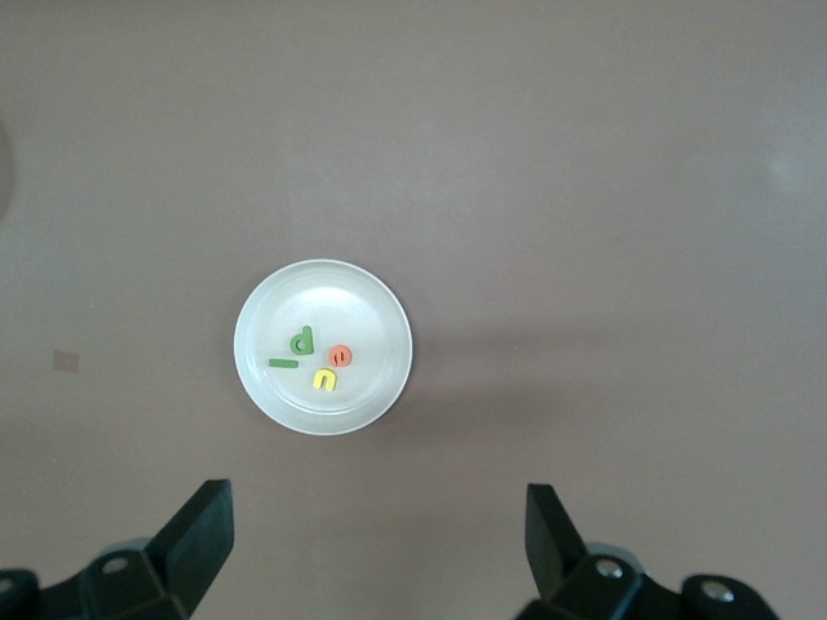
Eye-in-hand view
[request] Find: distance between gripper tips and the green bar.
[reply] ~0.439 metres
